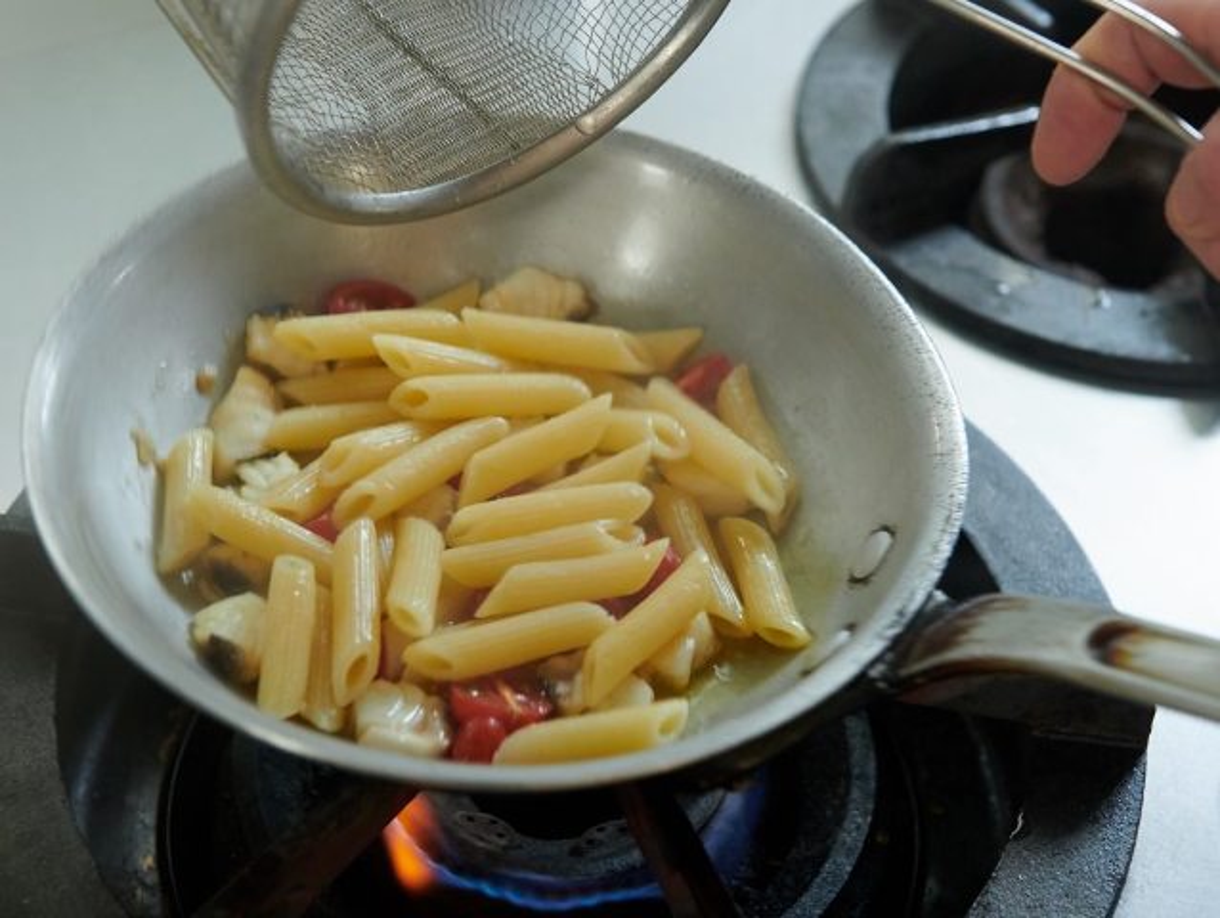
distance the chicken piece at column 538, row 297 to the penne pasta at column 505, row 641 = 13 centimetres
the cherry tomato at column 500, row 702 distance to camera = 48 centimetres
the penne pasta at column 505, row 641 long side = 5 centimetres
the penne pasta at column 505, row 641 z distance from camera = 48 centimetres
